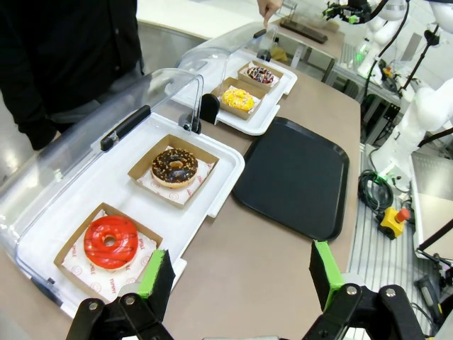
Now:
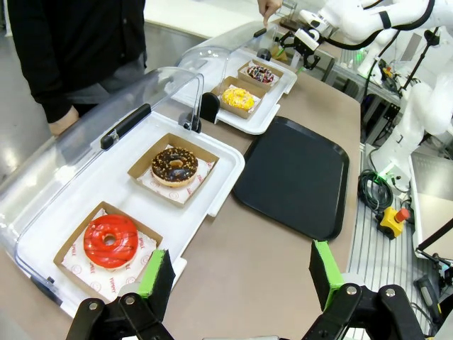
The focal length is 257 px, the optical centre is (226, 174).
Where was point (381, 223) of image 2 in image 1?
[382, 224]
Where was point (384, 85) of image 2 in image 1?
[384, 85]
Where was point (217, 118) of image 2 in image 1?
[217, 119]
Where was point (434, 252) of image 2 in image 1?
[434, 252]
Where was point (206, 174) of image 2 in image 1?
[206, 175]
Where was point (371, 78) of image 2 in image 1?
[371, 78]
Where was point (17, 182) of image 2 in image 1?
[17, 183]
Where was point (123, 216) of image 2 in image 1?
[123, 217]
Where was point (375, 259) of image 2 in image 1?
[375, 259]
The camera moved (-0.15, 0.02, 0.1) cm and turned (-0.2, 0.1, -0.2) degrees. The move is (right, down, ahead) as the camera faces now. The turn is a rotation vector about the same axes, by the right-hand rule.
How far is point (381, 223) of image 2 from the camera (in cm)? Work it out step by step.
In image 1: (382, 224)
Lens distortion: too large to triangulate
Estimated depth ≈ 72.2 cm
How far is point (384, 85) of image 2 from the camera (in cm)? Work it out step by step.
In image 1: (384, 85)
Lens distortion: too large to triangulate
Estimated depth ≈ 160.7 cm
